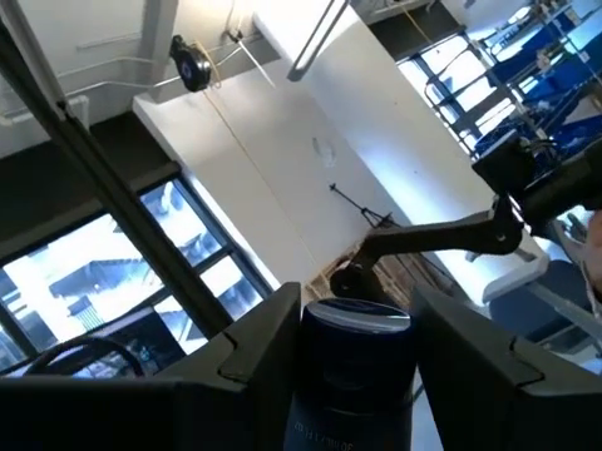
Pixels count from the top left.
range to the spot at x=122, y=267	323.5 cm.
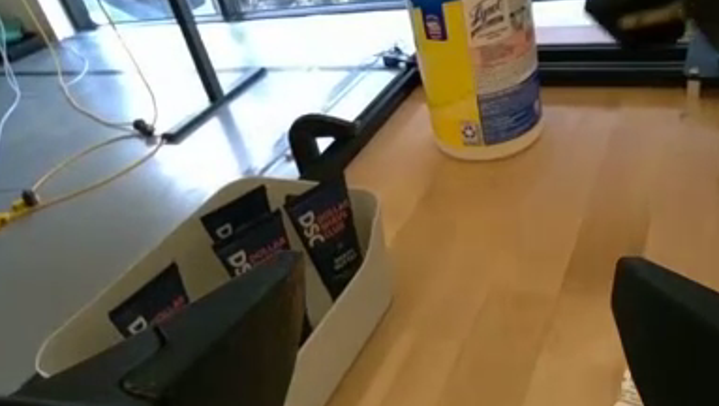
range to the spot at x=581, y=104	60.5 cm.
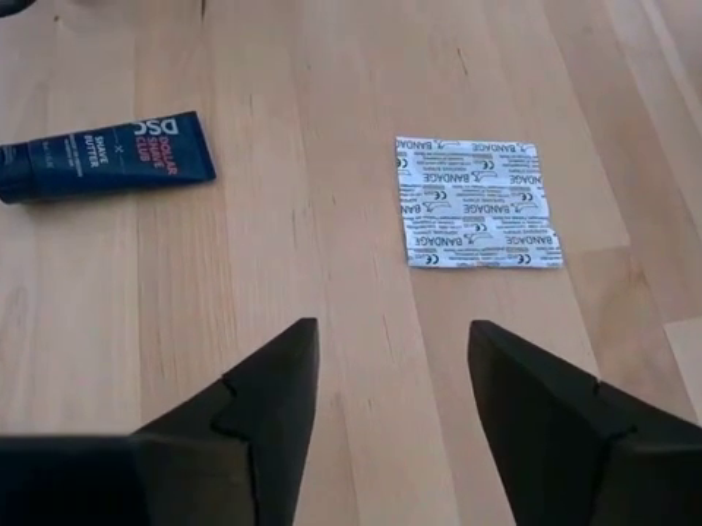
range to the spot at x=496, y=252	26.9 cm.
